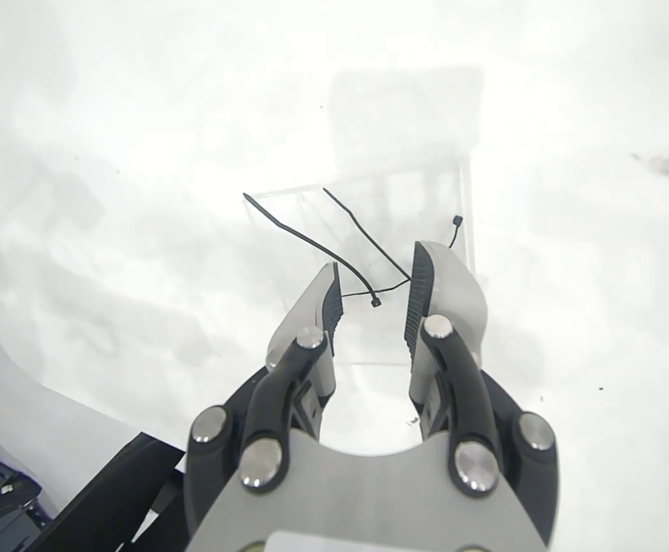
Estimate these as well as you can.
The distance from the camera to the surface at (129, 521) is 73 centimeters.
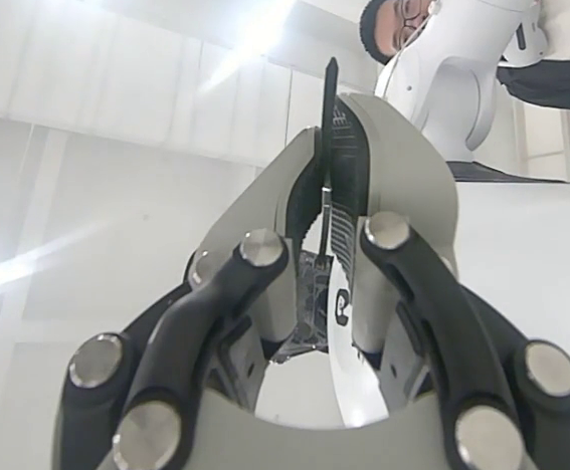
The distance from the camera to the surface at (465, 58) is 44 centimeters.
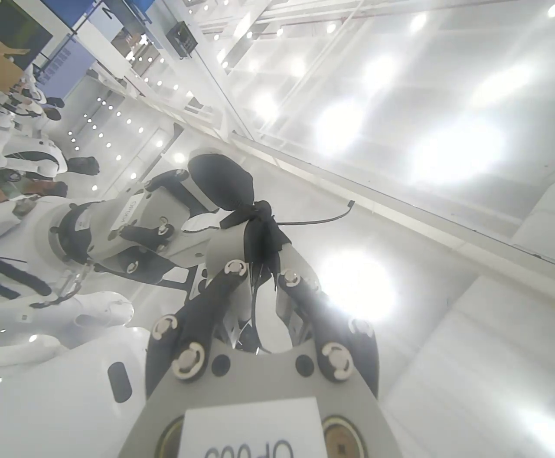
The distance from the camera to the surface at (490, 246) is 342 centimeters.
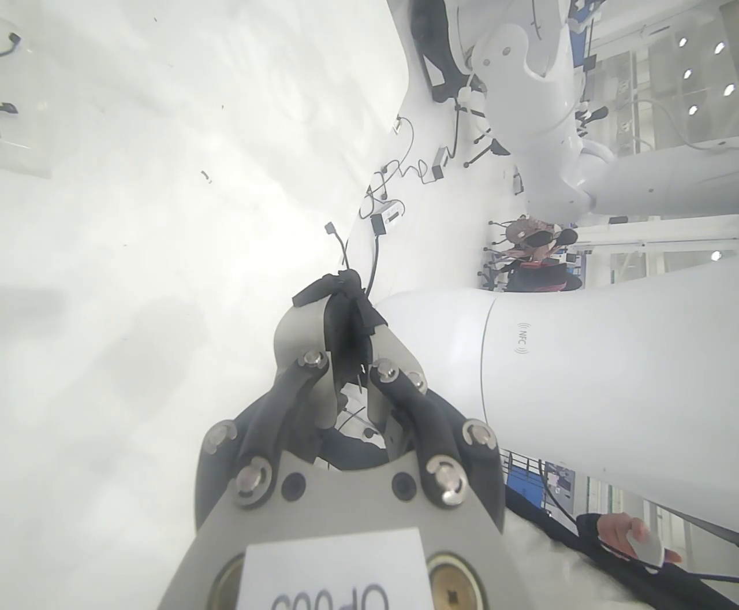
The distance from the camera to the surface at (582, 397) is 25 centimeters.
